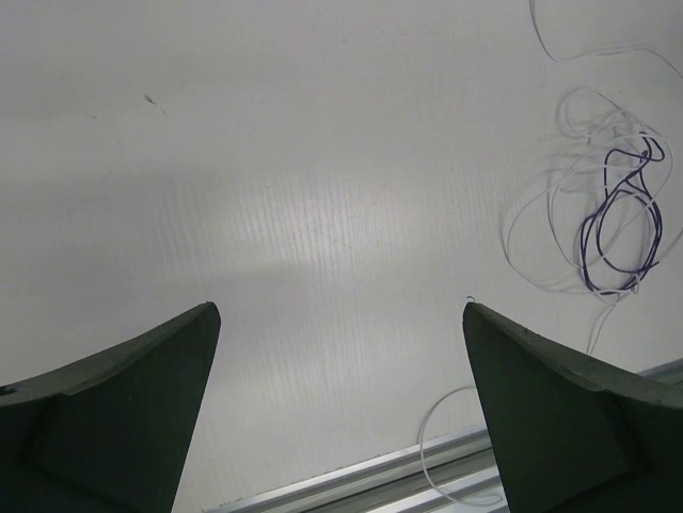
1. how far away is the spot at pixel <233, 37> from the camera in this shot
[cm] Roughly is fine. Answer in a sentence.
The camera is separated from the spot at pixel <233, 37> by 26cm.
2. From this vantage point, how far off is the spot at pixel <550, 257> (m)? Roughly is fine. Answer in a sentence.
The estimated depth of the spot at pixel <550, 257> from the camera is 0.35m.
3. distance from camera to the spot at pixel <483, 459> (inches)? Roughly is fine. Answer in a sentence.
The camera is separated from the spot at pixel <483, 459> by 14in.
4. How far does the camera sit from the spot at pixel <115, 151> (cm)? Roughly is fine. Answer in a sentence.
The spot at pixel <115, 151> has a depth from the camera of 25cm.
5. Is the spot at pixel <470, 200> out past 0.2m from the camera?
yes
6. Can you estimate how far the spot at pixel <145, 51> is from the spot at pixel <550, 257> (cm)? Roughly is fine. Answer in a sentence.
The segment joining the spot at pixel <550, 257> and the spot at pixel <145, 51> has a length of 33cm.
